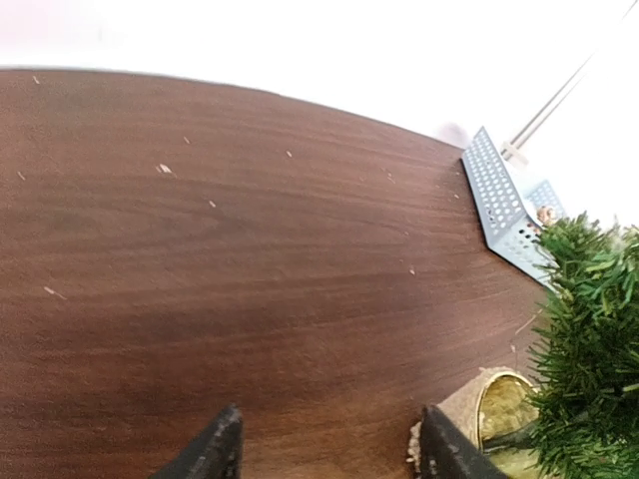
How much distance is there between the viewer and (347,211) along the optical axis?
1.109ft

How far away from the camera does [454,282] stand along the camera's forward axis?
35.4 centimetres

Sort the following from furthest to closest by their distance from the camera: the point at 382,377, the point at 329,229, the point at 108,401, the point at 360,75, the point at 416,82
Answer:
the point at 416,82 > the point at 360,75 > the point at 329,229 > the point at 382,377 > the point at 108,401

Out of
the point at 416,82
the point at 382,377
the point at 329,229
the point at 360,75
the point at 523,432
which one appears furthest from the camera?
the point at 416,82

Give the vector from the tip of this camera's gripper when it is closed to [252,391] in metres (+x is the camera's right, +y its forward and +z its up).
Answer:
(-0.048, 0.097, -0.034)

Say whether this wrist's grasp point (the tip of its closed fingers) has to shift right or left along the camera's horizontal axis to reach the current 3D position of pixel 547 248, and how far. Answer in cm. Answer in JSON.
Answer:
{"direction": "right", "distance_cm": 10.5}

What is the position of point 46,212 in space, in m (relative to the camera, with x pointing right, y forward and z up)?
(-0.204, 0.183, 0.028)

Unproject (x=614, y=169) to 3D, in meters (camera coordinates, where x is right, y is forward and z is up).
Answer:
(0.644, 0.551, 0.182)

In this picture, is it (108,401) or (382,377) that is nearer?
(108,401)

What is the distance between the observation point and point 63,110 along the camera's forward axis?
0.778 ft

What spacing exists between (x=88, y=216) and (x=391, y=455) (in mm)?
276

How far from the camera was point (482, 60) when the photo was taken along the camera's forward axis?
1.680 ft

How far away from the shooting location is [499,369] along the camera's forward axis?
0.20 metres

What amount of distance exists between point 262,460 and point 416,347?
16.1cm

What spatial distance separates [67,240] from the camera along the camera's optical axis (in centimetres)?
18.2

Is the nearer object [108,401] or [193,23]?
[108,401]

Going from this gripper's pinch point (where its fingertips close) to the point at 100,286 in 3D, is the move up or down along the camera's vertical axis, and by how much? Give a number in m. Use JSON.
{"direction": "up", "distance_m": 0.030}

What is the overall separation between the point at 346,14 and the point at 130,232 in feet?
1.29

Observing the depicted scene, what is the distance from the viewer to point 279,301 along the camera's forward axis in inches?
9.41

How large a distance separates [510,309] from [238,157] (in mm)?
368

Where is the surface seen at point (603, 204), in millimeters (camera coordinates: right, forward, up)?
(624, 580, 105)

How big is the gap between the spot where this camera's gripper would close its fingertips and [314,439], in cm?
11.6

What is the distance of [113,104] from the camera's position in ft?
0.90

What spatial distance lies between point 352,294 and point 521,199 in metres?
0.29

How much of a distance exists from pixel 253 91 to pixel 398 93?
26.3 cm

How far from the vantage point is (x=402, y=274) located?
1.051 ft

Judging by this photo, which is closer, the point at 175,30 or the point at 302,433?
the point at 302,433
